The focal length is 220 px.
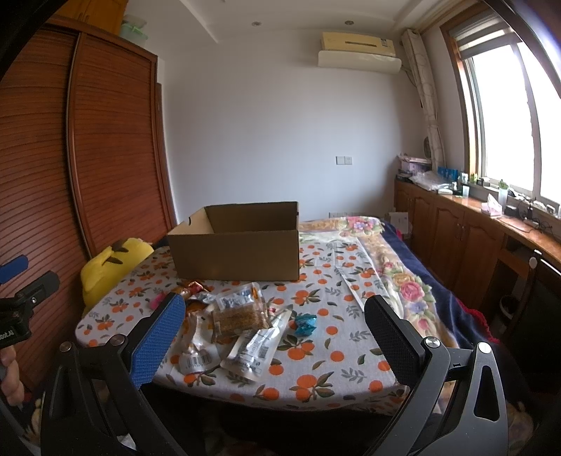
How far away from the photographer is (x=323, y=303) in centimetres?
39.4

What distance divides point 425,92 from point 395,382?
230.3 cm

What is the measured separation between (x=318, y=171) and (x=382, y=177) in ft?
2.387

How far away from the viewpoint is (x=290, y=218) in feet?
2.141

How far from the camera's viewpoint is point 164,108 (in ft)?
6.456

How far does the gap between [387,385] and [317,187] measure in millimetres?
2130

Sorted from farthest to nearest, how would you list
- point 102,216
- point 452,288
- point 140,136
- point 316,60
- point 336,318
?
point 316,60
point 452,288
point 140,136
point 102,216
point 336,318

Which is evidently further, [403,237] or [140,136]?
[403,237]

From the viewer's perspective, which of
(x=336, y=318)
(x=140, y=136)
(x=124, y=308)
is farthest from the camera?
(x=140, y=136)

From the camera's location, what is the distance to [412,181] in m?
1.757

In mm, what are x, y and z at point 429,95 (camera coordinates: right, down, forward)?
(1476, -1302, 1338)

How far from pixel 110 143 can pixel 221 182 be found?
4.908ft

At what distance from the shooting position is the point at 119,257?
707 mm

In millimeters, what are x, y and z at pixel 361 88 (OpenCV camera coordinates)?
(907, -1497, 1763)

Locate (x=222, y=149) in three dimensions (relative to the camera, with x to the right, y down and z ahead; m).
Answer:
(-0.548, -0.873, 2.126)

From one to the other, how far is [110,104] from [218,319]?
1169 mm

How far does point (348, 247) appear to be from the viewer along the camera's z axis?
0.601 metres

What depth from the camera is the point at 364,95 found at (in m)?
1.785

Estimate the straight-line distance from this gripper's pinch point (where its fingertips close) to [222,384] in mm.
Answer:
220

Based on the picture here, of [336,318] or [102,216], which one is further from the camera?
[102,216]

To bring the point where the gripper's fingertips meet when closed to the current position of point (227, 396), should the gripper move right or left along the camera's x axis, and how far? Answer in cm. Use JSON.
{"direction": "left", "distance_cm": 6.6}

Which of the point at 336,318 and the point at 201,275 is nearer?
the point at 336,318

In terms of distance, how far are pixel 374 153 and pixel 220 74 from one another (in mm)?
1864

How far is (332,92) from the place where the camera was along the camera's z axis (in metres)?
1.813

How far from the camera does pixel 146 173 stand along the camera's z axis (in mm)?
1122

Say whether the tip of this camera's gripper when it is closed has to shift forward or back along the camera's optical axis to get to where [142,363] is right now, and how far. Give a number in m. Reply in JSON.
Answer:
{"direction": "back", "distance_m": 0.069}

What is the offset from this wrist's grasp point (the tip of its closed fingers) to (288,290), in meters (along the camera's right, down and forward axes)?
(0.029, 0.088, 0.315)
